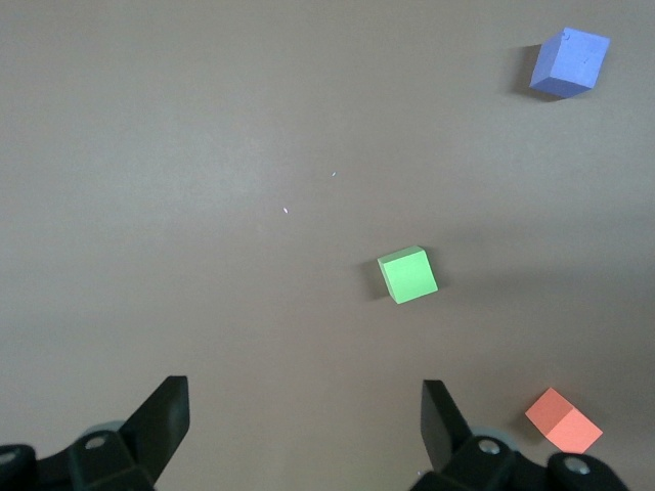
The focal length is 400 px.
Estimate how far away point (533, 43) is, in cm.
55.3
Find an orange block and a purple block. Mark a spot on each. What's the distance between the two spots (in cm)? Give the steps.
Orange block: pixel (563, 421), depth ≈ 56.8 cm
Purple block: pixel (569, 62), depth ≈ 50.0 cm
Gap in the image plane ≈ 48.8 cm
Depth gap = 56.8 - 50.0 = 6.8 cm
Straight-line distance = √(gap in the image plane² + depth gap²) = √(48.8² + 6.8²) = 49.3 cm
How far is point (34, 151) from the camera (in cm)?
58.7
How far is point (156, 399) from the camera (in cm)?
12.9
